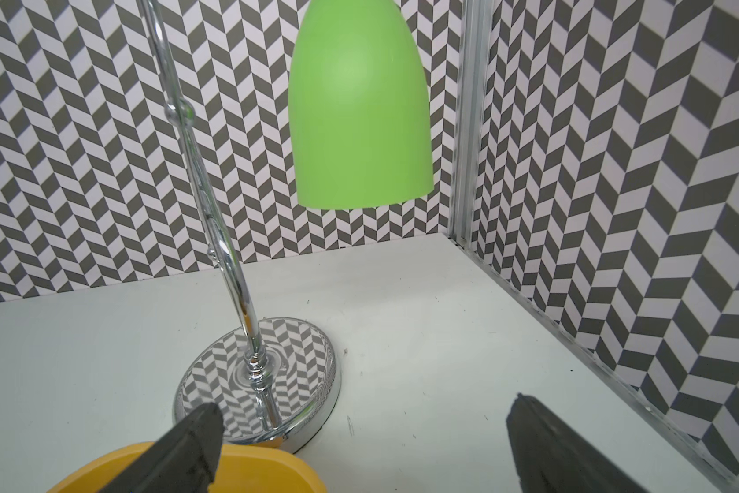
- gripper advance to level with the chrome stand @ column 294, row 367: 12 centimeters
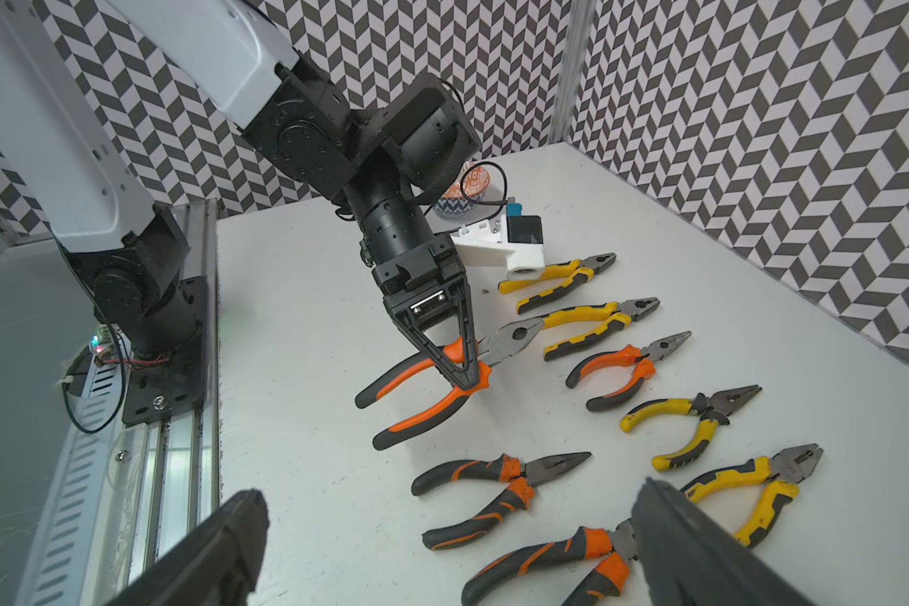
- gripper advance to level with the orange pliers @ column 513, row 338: 21 centimeters
